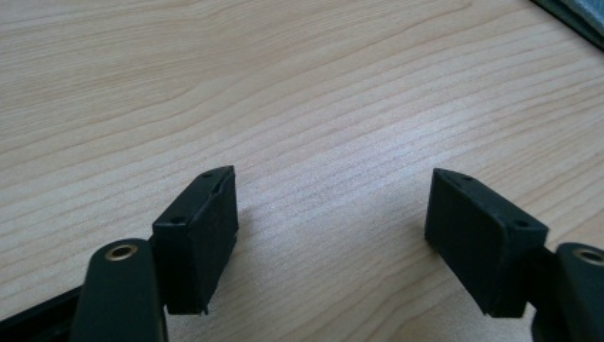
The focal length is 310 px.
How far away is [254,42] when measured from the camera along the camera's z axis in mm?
155

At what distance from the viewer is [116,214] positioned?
0.11m

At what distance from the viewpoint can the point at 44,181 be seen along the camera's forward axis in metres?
0.12

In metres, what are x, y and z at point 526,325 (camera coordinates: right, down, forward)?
(0.060, 0.042, 0.083)

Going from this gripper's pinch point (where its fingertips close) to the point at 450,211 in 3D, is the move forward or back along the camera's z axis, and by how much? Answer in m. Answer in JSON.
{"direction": "back", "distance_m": 0.034}

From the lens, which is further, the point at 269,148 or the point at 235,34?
the point at 235,34

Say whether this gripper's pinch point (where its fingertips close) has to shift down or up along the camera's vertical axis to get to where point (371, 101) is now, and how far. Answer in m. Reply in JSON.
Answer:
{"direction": "up", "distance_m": 0.038}

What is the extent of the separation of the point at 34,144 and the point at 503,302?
0.543 feet

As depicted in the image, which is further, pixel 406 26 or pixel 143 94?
pixel 406 26

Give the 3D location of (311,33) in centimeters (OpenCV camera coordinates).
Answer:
(0.5, -7.1, 15.8)

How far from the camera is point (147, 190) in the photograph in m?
0.11

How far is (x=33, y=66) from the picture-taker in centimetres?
14.5

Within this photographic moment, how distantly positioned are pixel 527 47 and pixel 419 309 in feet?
0.47

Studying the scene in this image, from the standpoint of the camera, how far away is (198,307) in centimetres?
6.8

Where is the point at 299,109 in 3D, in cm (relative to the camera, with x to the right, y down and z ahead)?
(-0.1, -2.7, 13.3)

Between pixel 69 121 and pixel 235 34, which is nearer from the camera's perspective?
pixel 69 121

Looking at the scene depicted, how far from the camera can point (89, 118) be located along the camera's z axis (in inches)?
5.10

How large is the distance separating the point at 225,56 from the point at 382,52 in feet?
0.25

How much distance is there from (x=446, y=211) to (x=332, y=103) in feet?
0.23

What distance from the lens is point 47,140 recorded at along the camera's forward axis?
0.407ft

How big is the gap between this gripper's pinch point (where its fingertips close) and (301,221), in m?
0.01

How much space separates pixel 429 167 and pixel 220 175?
7.9 cm

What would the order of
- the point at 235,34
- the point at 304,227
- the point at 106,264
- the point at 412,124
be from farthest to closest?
the point at 235,34, the point at 412,124, the point at 304,227, the point at 106,264

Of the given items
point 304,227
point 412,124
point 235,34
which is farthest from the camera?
point 235,34

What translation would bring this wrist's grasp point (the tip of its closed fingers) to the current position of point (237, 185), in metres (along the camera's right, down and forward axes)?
(-0.034, -0.002, 0.001)

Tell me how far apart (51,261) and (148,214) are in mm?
32

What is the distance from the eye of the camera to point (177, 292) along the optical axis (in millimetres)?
67
